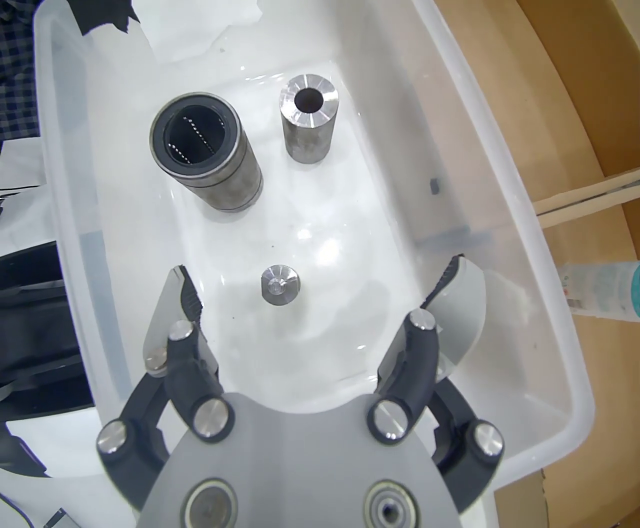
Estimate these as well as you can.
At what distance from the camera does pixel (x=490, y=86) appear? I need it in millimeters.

203 millimeters

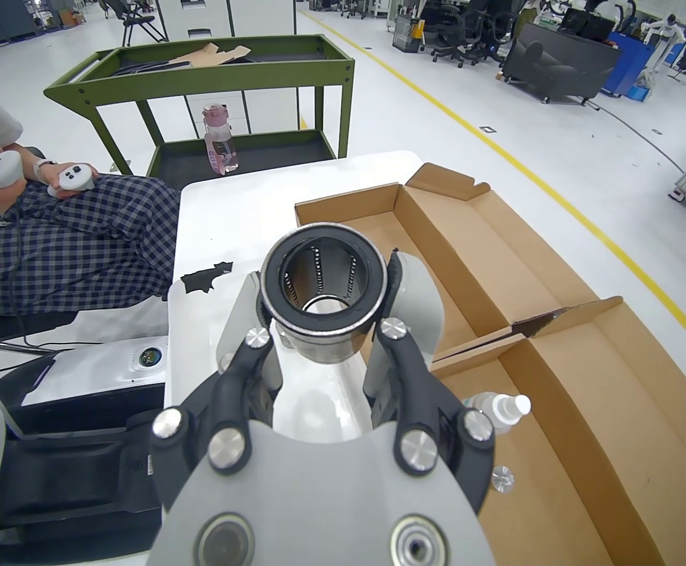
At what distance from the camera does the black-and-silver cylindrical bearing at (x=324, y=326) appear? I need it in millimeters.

100 millimeters

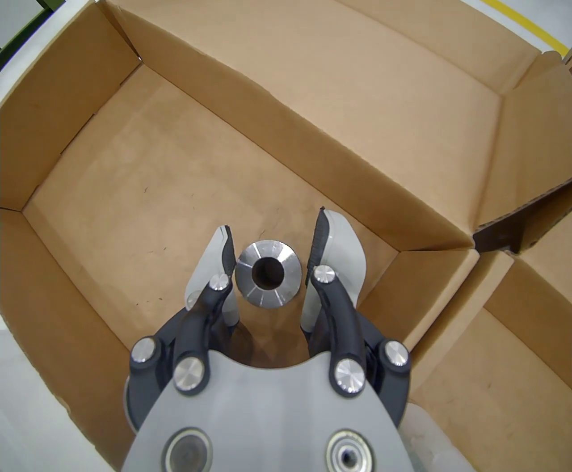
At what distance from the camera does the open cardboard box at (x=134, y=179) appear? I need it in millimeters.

189 millimeters

